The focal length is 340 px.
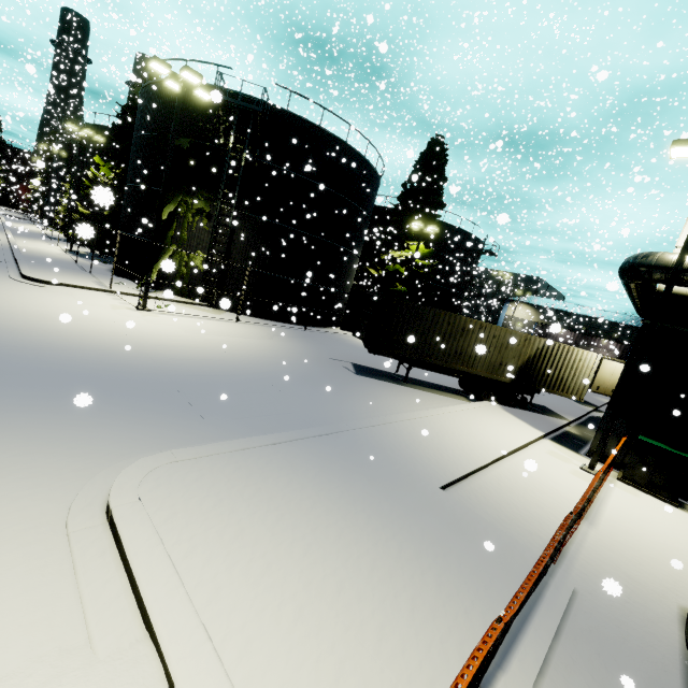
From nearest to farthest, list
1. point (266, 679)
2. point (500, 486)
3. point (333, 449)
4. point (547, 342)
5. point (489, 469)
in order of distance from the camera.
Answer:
point (266, 679) < point (333, 449) < point (500, 486) < point (489, 469) < point (547, 342)

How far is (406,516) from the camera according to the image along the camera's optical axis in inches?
228

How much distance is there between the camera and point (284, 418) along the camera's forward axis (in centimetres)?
888

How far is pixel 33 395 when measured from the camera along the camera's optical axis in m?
6.81

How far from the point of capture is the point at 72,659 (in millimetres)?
2941

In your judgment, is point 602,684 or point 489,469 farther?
point 489,469

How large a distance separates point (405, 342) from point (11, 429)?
504 inches

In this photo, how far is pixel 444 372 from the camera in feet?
53.1

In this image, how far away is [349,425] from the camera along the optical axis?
8875 mm

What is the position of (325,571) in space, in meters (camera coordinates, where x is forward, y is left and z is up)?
(4.25, 0.23, -2.81)

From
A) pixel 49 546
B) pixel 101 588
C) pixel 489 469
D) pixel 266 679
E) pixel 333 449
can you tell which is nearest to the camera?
pixel 266 679

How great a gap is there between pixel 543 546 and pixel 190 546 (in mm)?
6034

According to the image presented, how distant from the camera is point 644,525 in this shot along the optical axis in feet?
27.2

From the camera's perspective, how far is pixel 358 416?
10469 mm

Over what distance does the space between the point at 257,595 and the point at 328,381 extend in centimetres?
962

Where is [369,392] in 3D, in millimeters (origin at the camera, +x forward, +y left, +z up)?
(13203, -970, -1877)

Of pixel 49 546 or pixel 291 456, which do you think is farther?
pixel 291 456

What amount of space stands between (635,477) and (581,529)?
17.0 feet

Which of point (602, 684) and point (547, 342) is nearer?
point (602, 684)

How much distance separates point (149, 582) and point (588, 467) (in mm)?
12343

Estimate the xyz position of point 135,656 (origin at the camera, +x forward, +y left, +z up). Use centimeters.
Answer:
(303, 183, -275)

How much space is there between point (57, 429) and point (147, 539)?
346 centimetres

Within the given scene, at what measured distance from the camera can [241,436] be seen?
291 inches
